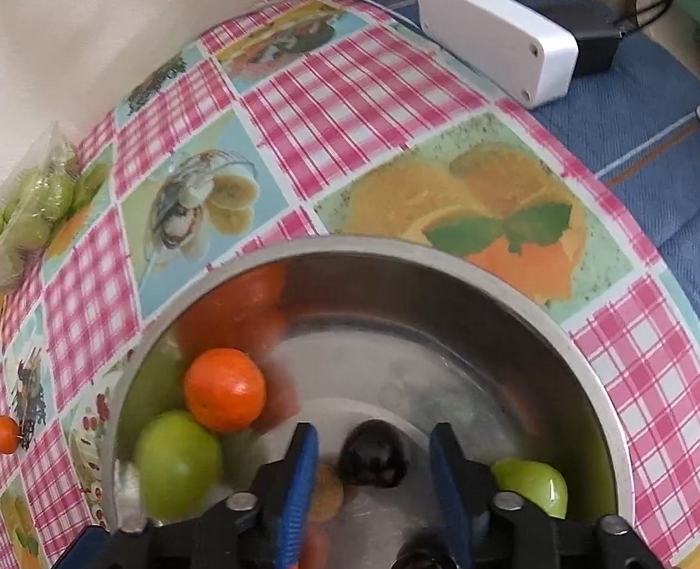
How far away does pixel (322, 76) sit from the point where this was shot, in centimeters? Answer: 22 cm, roughly.
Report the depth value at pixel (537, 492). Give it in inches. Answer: Pixel (537, 492) sits about 3 in away.
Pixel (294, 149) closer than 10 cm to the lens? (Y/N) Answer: N
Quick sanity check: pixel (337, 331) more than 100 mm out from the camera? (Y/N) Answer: Y
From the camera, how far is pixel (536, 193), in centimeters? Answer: Pixel (536, 193) sits about 16 cm away.
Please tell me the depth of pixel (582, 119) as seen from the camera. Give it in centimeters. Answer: 16 cm.
